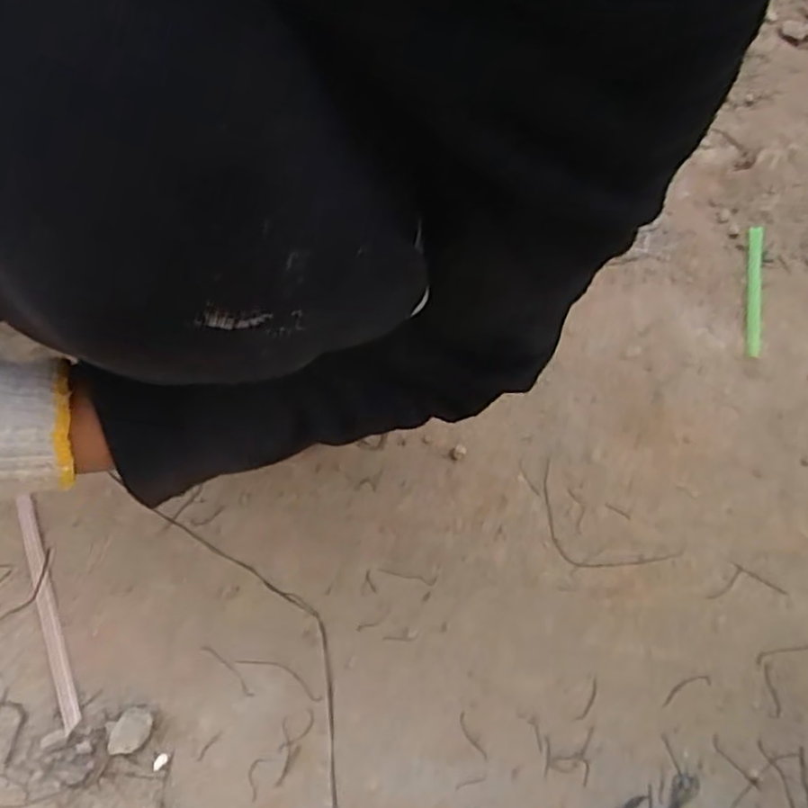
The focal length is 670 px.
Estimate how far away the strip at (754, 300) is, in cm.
51.1
